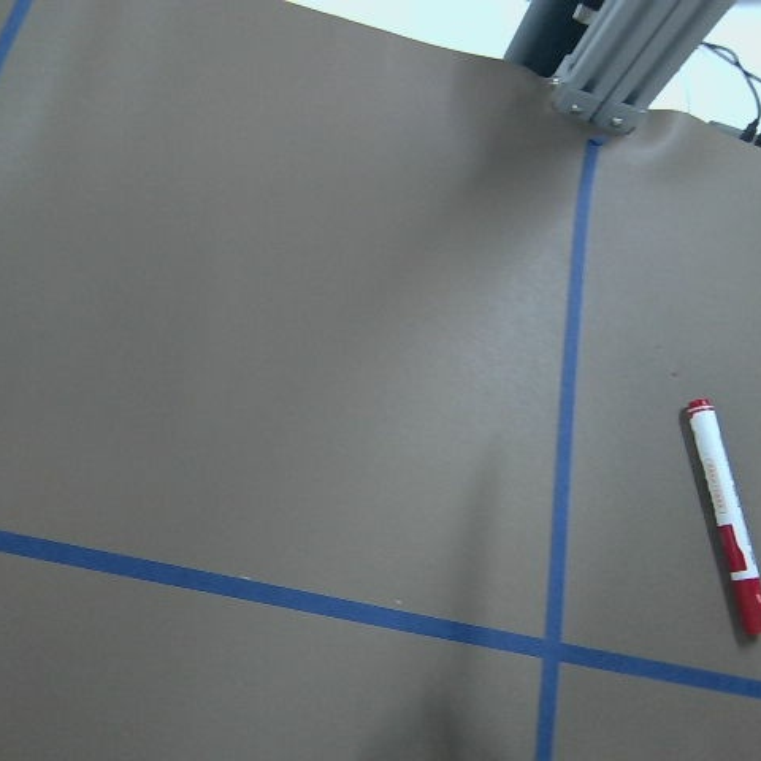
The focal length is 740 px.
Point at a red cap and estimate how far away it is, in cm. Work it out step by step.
Location: (752, 606)
Endpoints: (746, 579), (759, 633)
Size in pixels = √((759 - 746)² + (633 - 579)²) = 56 px
Real size ≈ 3.1 cm
Distance from the camera = focal length · real size / size in pixels = 740 · 3.1 / 56 = 41.0 cm
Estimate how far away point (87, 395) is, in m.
0.400
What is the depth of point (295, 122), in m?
0.488
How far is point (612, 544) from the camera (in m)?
0.436
